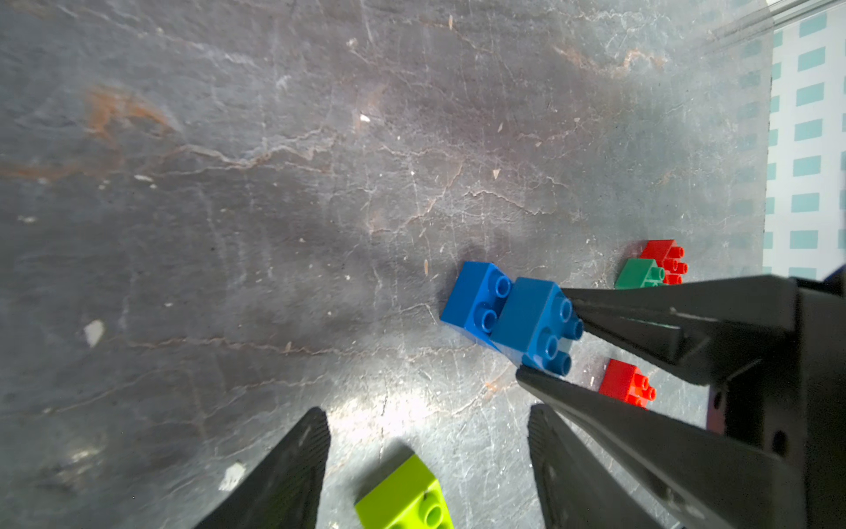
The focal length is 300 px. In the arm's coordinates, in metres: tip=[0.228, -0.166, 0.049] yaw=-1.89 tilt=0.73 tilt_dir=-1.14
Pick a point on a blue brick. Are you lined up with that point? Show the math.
Blue brick: at (483, 285)
Spot straight below the gripper: (375, 383)
Gap right in the picture: about 0.045 m
Gap up in the picture: about 0.039 m
Picture right, in the arm's axes = (cos(yaw), sin(yaw)) = (cos(-1.89), sin(-1.89)) = (-0.314, -0.949)
Picture up, in the arm's axes = (-sin(yaw), cos(yaw)) = (0.949, -0.314)
Move = gap right * picture right + gap up * picture up = 0.045 * (-0.314, -0.949) + 0.039 * (0.949, -0.314) = (0.023, -0.055) m
Target = tip + move = (0.228, -0.166) + (0.023, -0.055) = (0.251, -0.221) m
Distance to move = sqrt(0.023^2 + (-0.055)^2) = 0.060 m
Lined up (within 0.02 m)? 0.060 >= 0.02, so no
